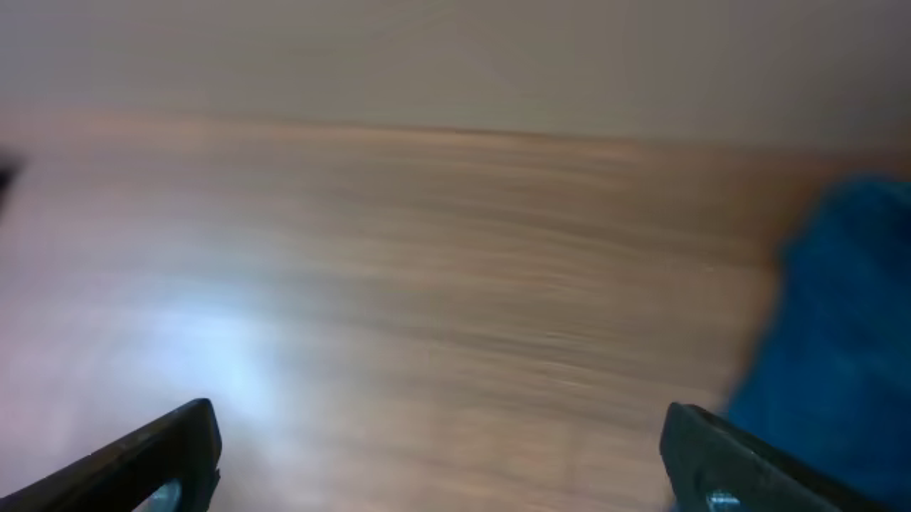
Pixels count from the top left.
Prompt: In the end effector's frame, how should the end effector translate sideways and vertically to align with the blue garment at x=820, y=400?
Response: In the end effector's frame, pointing the fingers straight at the blue garment at x=820, y=400 calls for a shift of 27.8 cm to the right and 17.3 cm down.

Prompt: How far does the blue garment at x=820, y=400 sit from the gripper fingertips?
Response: The fingertips are 38.4 cm from the blue garment at x=820, y=400.

